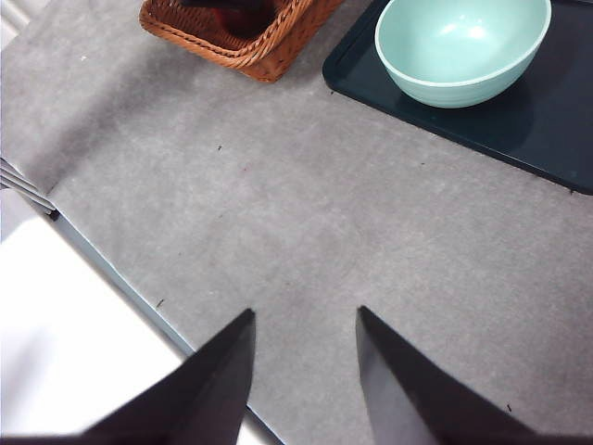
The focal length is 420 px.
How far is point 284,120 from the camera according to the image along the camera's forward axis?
0.40 metres

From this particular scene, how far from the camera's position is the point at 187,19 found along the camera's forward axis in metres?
0.48

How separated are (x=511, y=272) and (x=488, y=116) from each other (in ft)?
0.42

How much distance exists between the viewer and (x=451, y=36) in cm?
36.6

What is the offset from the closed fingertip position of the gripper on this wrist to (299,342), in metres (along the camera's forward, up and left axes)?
(0.184, -0.060, 0.004)

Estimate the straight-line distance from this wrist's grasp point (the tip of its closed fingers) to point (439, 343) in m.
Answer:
0.18

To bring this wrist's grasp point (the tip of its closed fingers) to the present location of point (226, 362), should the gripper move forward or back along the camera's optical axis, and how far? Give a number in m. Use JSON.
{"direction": "back", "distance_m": 0.033}

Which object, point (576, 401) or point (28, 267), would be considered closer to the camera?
point (576, 401)

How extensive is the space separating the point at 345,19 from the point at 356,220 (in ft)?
0.75

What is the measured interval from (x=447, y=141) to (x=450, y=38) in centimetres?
10.1

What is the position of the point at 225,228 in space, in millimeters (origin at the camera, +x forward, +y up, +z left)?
(372, -7, 70)

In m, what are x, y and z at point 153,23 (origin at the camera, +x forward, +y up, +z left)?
(0.435, 0.205, 0.156)

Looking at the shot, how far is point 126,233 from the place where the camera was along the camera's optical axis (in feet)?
1.34

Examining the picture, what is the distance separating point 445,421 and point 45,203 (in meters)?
0.52

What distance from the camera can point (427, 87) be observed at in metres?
0.29

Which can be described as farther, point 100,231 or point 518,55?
point 100,231

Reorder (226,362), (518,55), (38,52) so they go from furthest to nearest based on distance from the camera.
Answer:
1. (38,52)
2. (518,55)
3. (226,362)

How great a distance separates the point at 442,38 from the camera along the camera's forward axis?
1.205ft

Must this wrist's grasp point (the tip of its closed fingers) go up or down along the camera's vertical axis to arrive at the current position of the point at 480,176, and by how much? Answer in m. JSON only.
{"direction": "up", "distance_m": 0.063}

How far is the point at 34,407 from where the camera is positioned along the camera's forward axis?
14.17 inches

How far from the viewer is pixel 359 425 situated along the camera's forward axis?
0.27 meters

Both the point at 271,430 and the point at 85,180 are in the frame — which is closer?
the point at 271,430

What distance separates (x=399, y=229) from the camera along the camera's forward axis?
0.32m

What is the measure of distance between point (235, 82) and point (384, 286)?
0.28 m

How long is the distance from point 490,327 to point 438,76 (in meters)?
0.21

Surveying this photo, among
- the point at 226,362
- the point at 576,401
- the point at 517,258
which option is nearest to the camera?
the point at 226,362

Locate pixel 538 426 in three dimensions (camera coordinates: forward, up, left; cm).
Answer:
(24.0, -11.8, -13.5)
